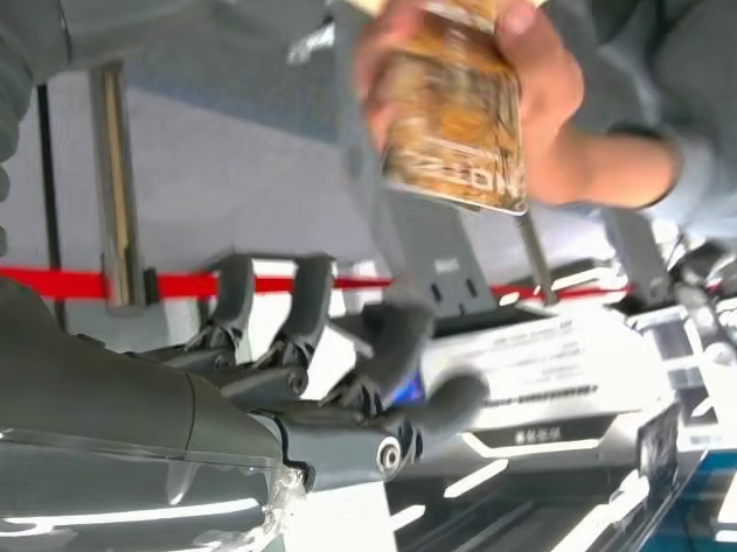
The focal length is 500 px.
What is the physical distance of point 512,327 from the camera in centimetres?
111.8

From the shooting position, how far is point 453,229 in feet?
3.884

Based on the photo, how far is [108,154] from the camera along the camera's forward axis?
0.816 metres

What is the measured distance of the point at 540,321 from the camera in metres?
1.152

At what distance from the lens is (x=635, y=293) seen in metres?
2.947

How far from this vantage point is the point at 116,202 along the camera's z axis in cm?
80.0

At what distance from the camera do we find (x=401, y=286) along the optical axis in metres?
1.155

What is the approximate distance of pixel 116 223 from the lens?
0.792m
